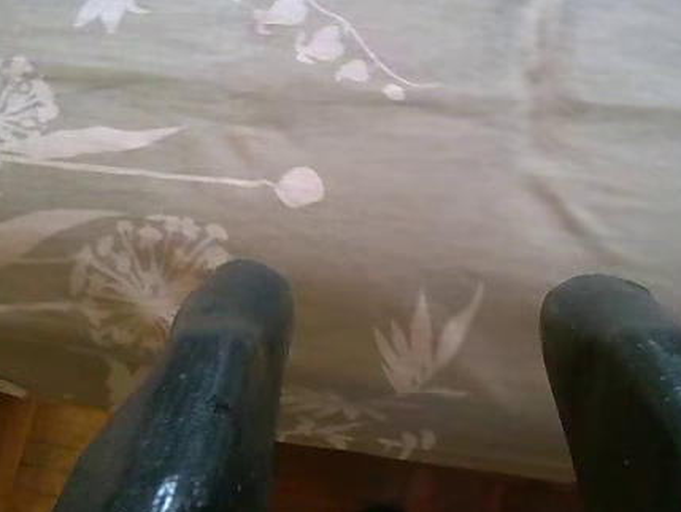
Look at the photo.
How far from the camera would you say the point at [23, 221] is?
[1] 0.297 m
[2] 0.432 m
[1]

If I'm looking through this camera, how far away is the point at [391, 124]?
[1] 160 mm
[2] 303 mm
[2]

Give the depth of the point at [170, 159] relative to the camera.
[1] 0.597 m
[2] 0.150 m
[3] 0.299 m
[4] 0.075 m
[3]

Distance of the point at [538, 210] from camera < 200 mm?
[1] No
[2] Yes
[1]

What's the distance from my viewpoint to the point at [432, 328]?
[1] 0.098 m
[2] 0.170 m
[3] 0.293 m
[3]

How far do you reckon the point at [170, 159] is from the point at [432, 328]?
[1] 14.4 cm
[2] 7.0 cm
[1]

